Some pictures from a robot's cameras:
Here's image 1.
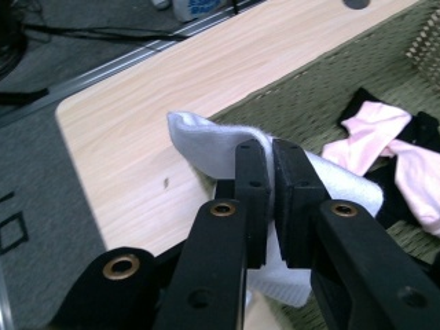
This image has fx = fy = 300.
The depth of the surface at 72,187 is 116.5 centimetres.
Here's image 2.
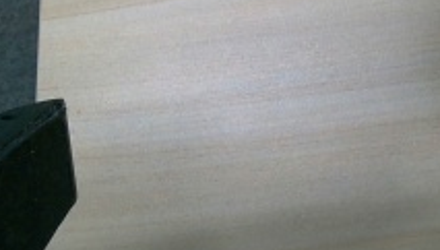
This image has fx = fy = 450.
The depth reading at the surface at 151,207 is 12.6 centimetres.
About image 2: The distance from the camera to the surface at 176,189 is 12.7 centimetres.
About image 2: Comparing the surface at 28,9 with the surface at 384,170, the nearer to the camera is the surface at 384,170.
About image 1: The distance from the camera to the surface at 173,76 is 50.4 centimetres.
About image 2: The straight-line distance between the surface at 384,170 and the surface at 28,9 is 96.2 centimetres.
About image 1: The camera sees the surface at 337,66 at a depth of 37.2 centimetres.
